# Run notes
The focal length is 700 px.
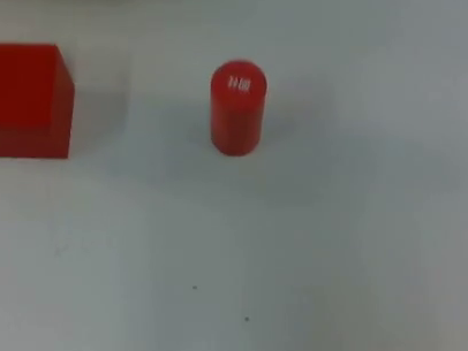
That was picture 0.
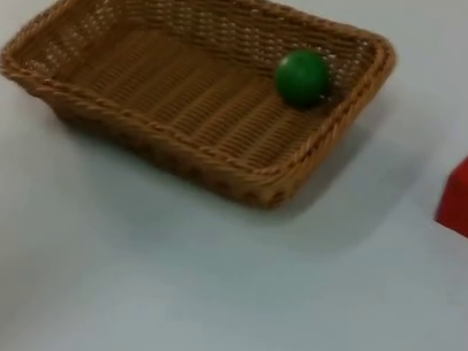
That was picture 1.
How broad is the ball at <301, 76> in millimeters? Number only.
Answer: 47
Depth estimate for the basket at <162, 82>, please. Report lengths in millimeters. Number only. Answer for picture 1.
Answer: 637
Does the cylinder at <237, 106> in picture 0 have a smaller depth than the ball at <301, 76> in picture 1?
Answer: Yes
